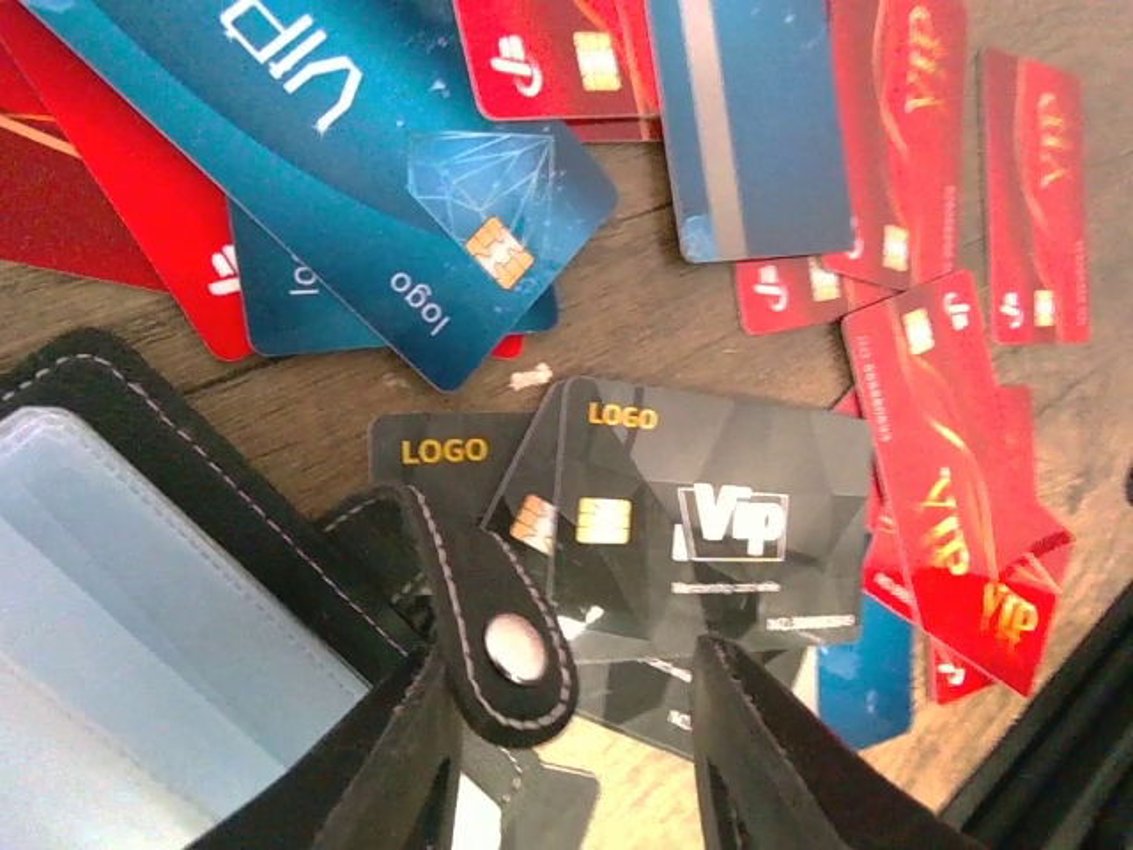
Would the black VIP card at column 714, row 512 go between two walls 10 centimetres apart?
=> Yes
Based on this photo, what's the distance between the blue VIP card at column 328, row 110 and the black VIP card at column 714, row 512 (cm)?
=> Approximately 10.5 centimetres
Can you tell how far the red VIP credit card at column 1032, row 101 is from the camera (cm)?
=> Approximately 21.0 centimetres
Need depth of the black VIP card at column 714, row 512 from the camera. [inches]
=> Approximately 5.8 inches
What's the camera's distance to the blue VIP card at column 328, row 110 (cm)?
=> Approximately 10.9 centimetres
